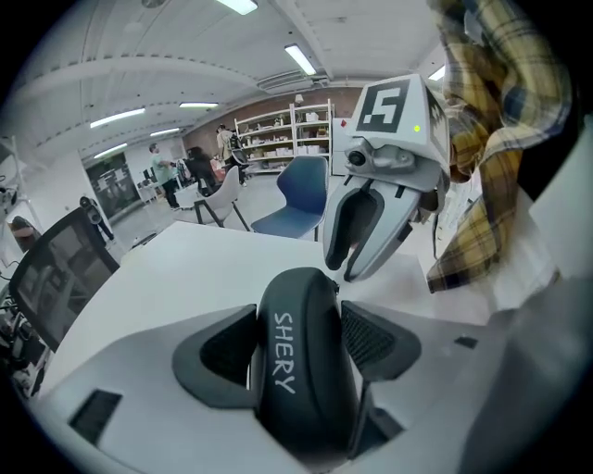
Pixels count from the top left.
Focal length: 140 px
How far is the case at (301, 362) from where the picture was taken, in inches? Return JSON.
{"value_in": 2.7}
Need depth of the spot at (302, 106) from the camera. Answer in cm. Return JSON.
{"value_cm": 284.6}
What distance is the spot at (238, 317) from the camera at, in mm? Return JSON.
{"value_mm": 82}
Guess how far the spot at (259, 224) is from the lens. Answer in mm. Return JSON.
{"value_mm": 995}
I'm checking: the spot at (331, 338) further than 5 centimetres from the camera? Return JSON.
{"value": true}
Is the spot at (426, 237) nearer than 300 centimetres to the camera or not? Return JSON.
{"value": true}
